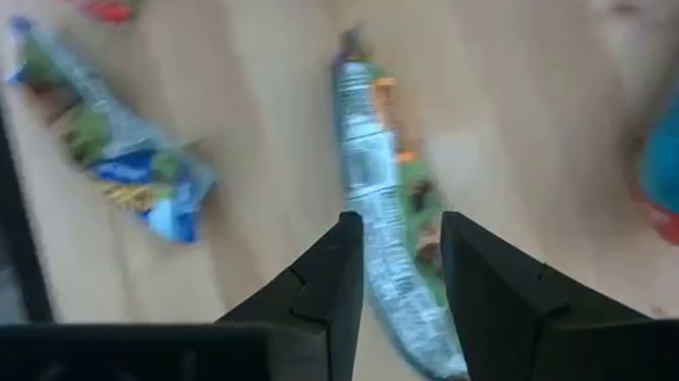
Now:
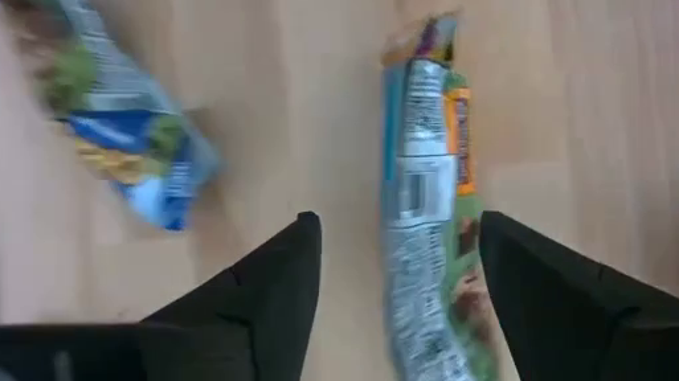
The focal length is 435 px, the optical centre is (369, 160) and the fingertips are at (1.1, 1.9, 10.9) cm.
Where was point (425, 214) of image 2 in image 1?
[374, 184]
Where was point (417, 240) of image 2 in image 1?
[372, 205]
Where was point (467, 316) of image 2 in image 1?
[431, 261]
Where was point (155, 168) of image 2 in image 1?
[163, 193]
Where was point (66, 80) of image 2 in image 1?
[85, 139]
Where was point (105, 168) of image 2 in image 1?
[125, 202]
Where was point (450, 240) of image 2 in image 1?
[403, 201]
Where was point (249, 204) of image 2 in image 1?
[248, 209]
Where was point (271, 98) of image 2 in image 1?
[247, 118]
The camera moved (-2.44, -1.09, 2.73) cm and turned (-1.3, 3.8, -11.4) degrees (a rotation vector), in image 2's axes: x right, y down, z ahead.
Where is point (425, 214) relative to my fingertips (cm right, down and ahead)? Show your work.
Same point in image 1: (374, 184)
Lens distortion: small
With the camera's turn undone = (374, 184) rotated by (1.3, -3.8, 11.4) degrees = (341, 172)
Disparity in x = 341 − 425 = -84 px
Pixels from centre = 341 − 369 = -28 px
Depth = (focal length × move right − pixels from centre × move ahead) ÷ disparity = (435 × (-2.44) − (-28) × 2.73) ÷ (-84) = (-1061.4 − (-76.44)) ÷ (-84) = -984.96 ÷ (-84) = 11.7 cm
Right of the camera = (x − centre x) × depth ÷ focal length = (425 − 369) × 11.7 ÷ 435 = 1.5 cm
Down from the camera = (y − centre y) × depth ÷ focal length = (214 − 160) × 11.7 ÷ 435 = 1.5 cm
Offset = (right, down, depth) − fingertips = (1.5, 1.5, 11.7) − (1.1, 1.9, 10.9) = (0.4, -0.4, 0.8) cm
Between the fingers? maybe
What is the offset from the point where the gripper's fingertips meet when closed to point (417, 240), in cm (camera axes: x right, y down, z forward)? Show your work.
Same point in image 1: (372, 205)
Lens distortion: small
With the camera's turn undone = (372, 205) rotated by (1.3, -3.8, 11.4) degrees = (335, 192)
Disparity in x = 335 − 417 = -82 px
Pixels from centre = 335 − 369 = -34 px
Depth = (focal length × move right − pixels from centre × move ahead) ÷ disparity = (435 × (-2.44) − (-34) × 2.73) ÷ (-82) = (-1061.4 − (-92.82)) ÷ (-82) = -968.58 ÷ (-82) = 11.8 cm
Right of the camera = (x − centre x) × depth ÷ focal length = (417 − 369) × 11.8 ÷ 435 = 1.3 cm
Down from the camera = (y − centre y) × depth ÷ focal length = (240 − 160) × 11.8 ÷ 435 = 2.2 cm
Offset = (right, down, depth) − fingertips = (1.3, 2.2, 11.8) − (1.1, 1.9, 10.9) = (0.2, 0.3, 0.9) cm
Between the fingers? maybe
